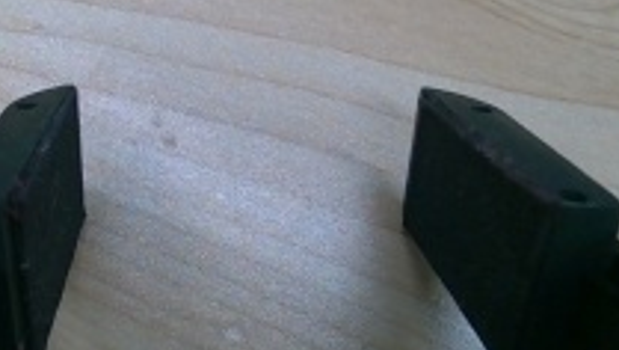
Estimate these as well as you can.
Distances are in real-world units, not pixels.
- the point at (549, 256) to the point at (39, 51) dist: 9.1cm
- measured depth of the point at (28, 229): 6.6cm
- farther object (the point at (327, 137) | the point at (549, 256)): the point at (327, 137)
- sensor-to-point at (105, 134) distance: 11.0cm
- estimated depth of the point at (39, 51): 11.4cm
- estimated depth of the point at (217, 277): 10.4cm
- the point at (273, 43) camera range: 12.3cm
- the point at (273, 43) ↔ the point at (105, 134) distance: 3.7cm
